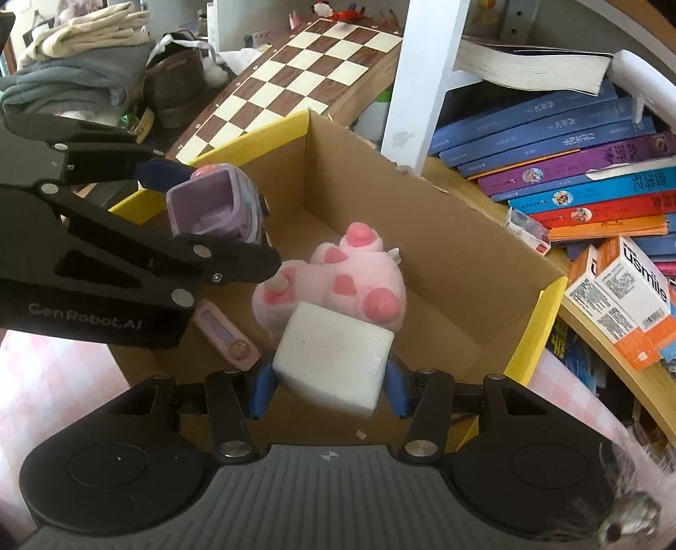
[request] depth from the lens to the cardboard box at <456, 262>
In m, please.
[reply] The camera is 0.220 m from the cardboard box at <456, 262>.
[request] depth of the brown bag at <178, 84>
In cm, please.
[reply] Roughly 28.0 cm from the viewpoint.
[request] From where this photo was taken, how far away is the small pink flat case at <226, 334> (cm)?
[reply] Looks like 22.7 cm.
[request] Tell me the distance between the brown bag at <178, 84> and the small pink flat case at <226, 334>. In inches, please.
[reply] It comes to 11.3 in.
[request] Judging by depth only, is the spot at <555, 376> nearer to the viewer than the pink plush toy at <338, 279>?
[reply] no
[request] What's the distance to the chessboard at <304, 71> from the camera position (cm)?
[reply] 27.4 cm from the camera.
